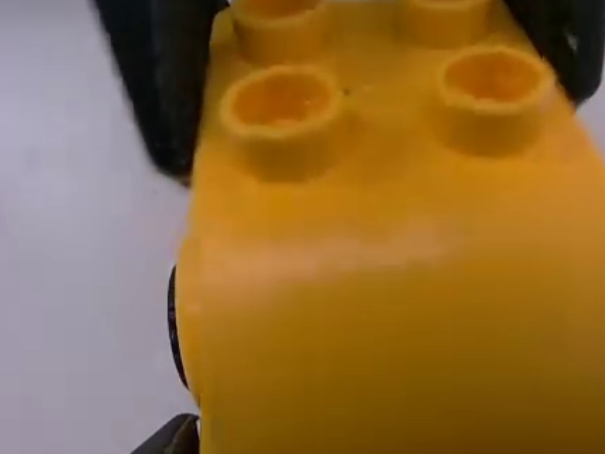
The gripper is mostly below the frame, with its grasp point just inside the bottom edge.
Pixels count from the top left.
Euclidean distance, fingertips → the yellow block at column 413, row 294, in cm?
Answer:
6.3
